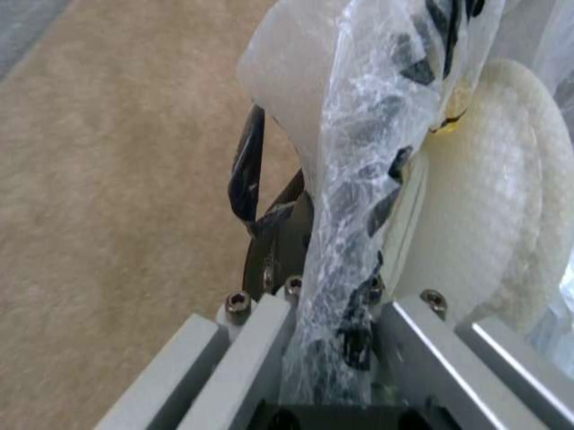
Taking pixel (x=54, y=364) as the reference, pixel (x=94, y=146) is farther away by 10.6 centimeters.
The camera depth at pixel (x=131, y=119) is 47.1 centimeters.
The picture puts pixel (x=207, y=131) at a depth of 50.3 centimeters.
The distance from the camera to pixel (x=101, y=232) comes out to 39.2 centimeters.
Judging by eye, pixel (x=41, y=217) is 37.7 centimeters from the camera.
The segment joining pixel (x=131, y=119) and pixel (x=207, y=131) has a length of 11.9 centimeters.
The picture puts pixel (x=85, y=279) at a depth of 36.7 centimeters.
